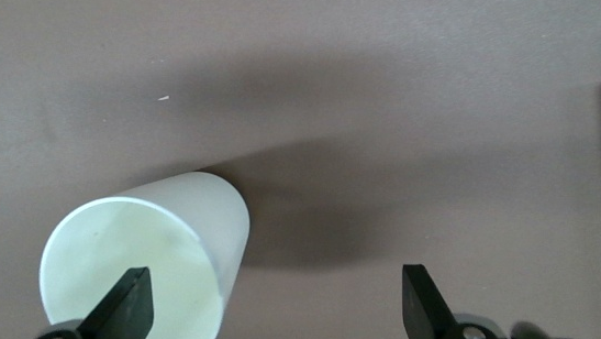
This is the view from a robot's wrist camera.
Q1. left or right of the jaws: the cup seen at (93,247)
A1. left

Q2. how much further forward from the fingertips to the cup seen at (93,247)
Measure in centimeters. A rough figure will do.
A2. 3

